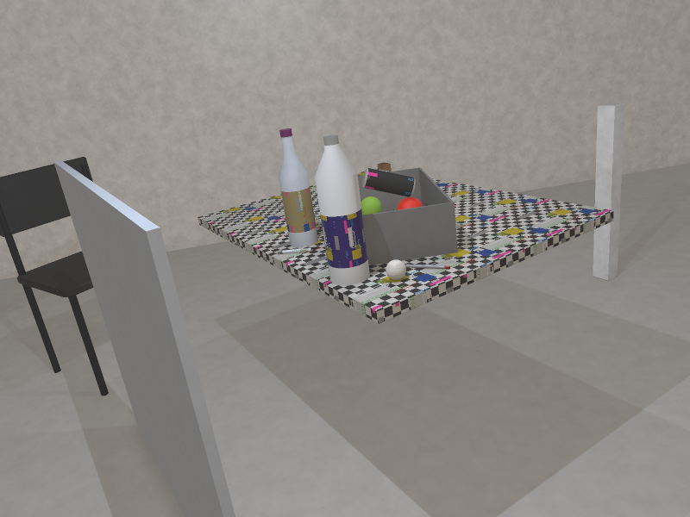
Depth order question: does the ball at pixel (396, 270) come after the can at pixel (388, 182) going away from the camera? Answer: nope
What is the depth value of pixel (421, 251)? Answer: ~129 centimetres
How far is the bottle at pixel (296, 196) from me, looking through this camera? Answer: ~143 centimetres
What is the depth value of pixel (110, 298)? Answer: ~145 centimetres
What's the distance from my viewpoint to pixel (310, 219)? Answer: ~146 centimetres
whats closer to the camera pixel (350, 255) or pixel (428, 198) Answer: pixel (350, 255)
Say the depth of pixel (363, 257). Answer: ~120 centimetres
